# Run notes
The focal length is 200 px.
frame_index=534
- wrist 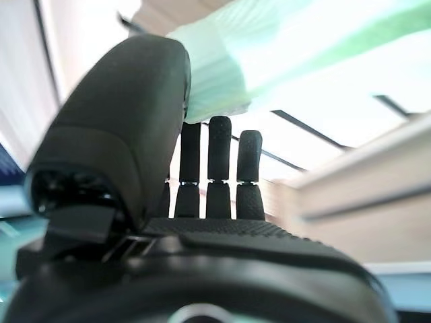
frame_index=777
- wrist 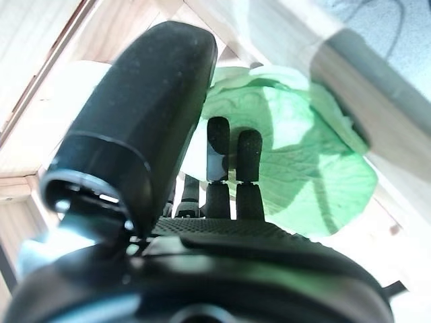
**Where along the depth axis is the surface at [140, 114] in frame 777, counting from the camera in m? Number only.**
0.058

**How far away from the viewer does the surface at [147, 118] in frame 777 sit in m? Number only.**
0.058

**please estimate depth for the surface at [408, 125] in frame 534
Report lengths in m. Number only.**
0.220

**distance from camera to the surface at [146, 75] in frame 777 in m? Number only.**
0.064

